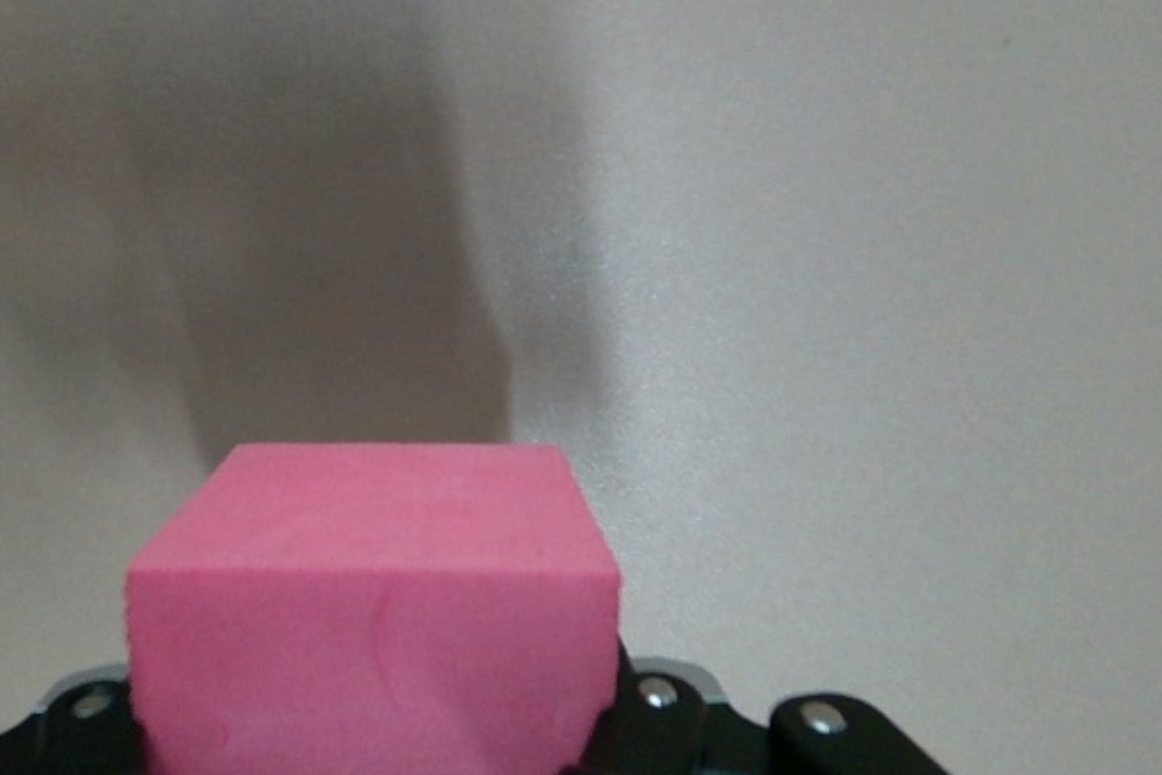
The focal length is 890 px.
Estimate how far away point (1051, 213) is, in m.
0.198
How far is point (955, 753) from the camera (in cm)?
21.5
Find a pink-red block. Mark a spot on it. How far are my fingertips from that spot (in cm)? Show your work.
Where the fingertips would meet: at (396, 605), depth ≈ 16.4 cm
Pink-red block: at (374, 623), depth ≈ 10.6 cm
Ahead = object depth - fingertip depth = 10.6 - 16.4 = -5.8 cm
Right of the fingertips ≈ 0.1 cm
Down from the fingertips ≈ -1.9 cm
Total distance = √(ahead² + right² + down²) = √((-5.8)² + 0.1² + (-1.9)²) = 6.1 cm
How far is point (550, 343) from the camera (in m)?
0.201
